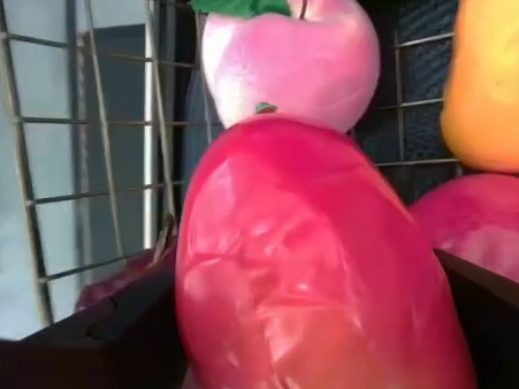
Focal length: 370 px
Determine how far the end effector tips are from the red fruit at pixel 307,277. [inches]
Estimated at 1.7 inches.

